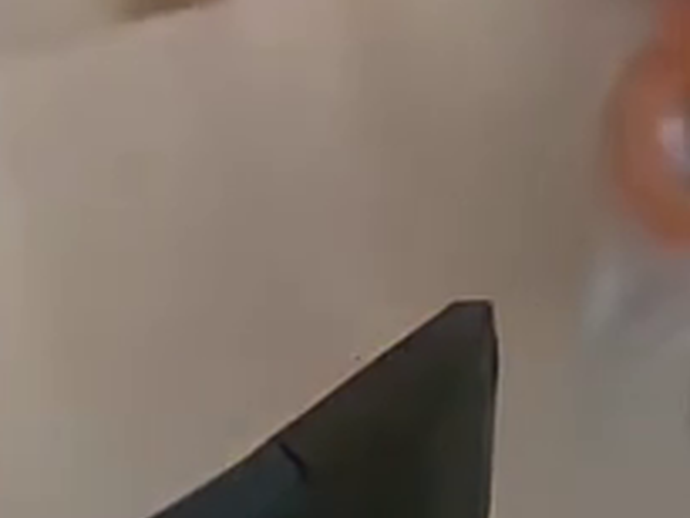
depth of pixel <637, 479>
Measure in cm.

~14.8cm

Work out which of pixel <173, 405> and pixel <368, 425> is closer to the camera.

pixel <368, 425>

I want to know how far pixel <365, 136> is from the camera. Measure in cm.

~15.7cm

